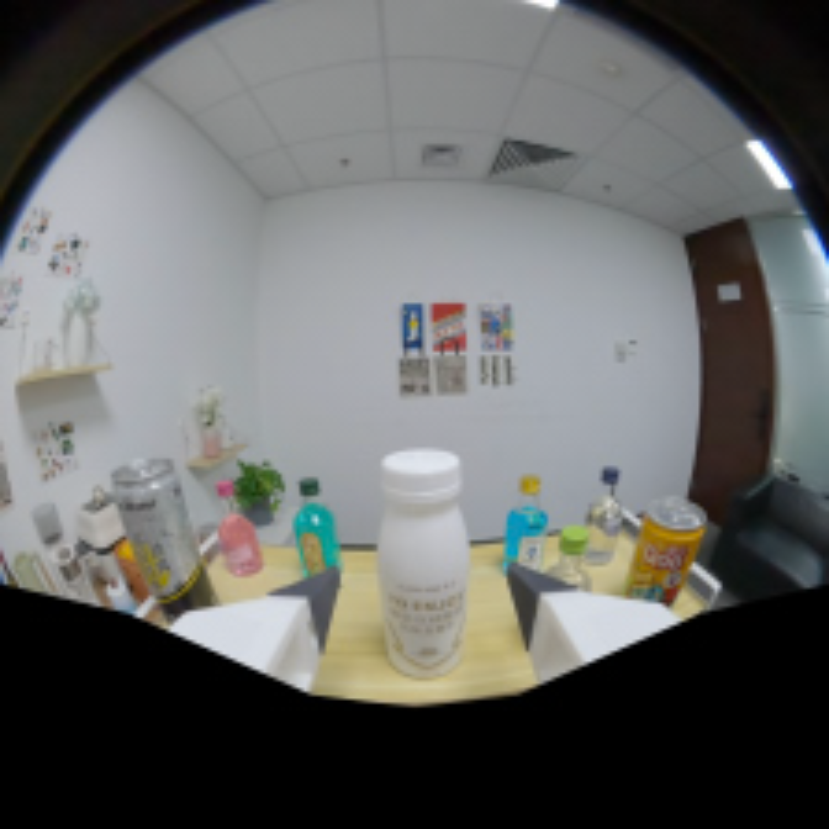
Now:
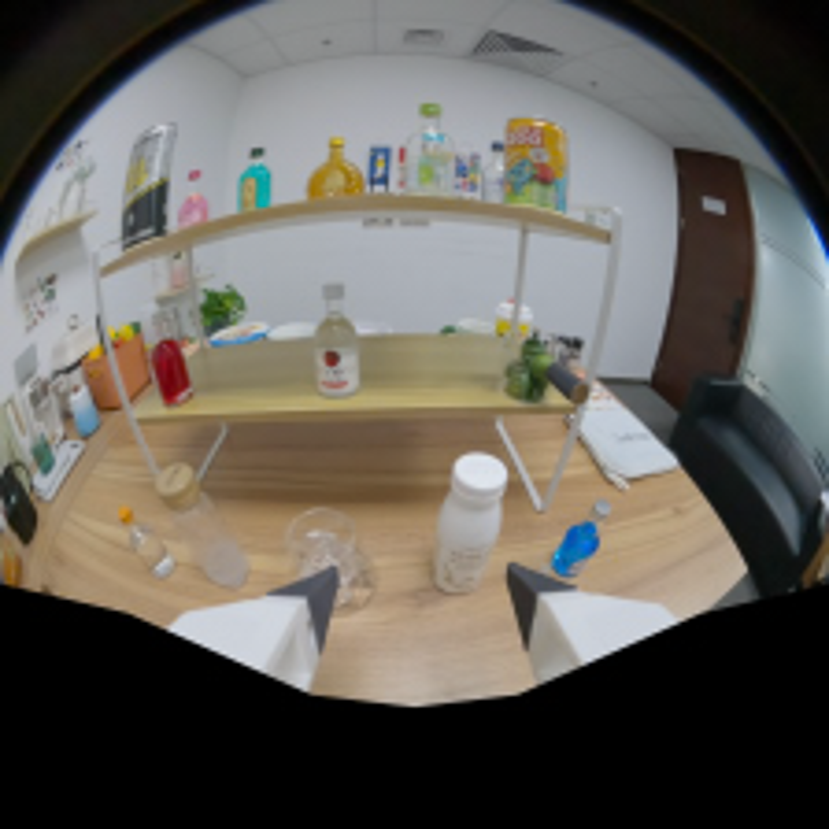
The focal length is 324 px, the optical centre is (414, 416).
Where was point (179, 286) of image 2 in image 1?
[213, 457]
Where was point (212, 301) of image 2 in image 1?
[250, 480]
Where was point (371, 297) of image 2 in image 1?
hidden
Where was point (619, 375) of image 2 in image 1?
hidden
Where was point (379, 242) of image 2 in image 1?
[417, 412]
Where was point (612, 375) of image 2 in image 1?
hidden
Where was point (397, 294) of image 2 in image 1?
hidden
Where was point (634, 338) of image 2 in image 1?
[670, 466]
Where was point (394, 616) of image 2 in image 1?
out of view
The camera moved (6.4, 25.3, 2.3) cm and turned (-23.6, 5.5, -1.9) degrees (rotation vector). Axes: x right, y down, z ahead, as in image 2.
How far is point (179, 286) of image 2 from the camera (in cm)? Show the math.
Match in image 1: (213, 457)
Lens distortion: too large to triangulate
Depth ≈ 109.8 cm
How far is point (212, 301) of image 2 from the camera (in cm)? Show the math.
Match in image 1: (250, 480)
Lens distortion: too large to triangulate
Depth ≈ 119.0 cm
